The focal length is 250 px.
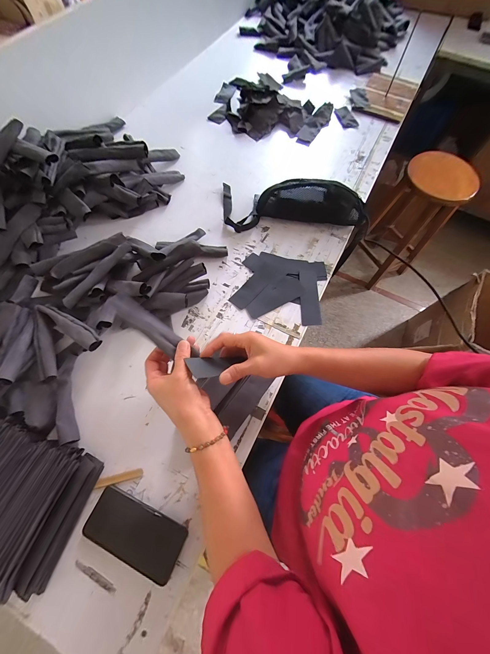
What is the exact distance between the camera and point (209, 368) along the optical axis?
0.37m

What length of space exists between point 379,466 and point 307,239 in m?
0.57

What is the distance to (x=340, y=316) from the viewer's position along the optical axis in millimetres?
1459

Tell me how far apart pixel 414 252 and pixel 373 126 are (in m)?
0.81

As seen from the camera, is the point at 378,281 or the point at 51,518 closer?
the point at 51,518

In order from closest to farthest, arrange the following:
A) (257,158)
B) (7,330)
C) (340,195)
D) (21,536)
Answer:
(21,536), (7,330), (340,195), (257,158)

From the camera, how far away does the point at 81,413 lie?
48.1 centimetres

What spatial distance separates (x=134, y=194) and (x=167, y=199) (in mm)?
94

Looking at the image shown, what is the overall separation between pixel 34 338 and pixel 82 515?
0.35 metres

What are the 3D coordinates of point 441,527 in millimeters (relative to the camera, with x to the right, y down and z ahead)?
(143, 145, 178)

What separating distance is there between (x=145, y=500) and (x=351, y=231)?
0.79 meters

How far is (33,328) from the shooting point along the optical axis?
1.680 ft

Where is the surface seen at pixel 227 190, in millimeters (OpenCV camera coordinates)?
(-53, -399, 719)

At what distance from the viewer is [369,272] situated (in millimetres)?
1583

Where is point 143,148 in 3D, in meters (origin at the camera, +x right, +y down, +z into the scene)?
(-0.264, -0.463, 0.638)

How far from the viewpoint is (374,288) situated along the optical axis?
153.5 centimetres

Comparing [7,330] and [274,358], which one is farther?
[7,330]

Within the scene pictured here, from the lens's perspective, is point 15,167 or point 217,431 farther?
point 15,167

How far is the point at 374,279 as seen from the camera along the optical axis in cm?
150.2

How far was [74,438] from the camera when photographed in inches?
17.99

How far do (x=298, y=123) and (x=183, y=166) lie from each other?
1.429ft

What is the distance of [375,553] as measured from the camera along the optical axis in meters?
0.19

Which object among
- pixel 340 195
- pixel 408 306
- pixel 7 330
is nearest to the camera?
pixel 7 330
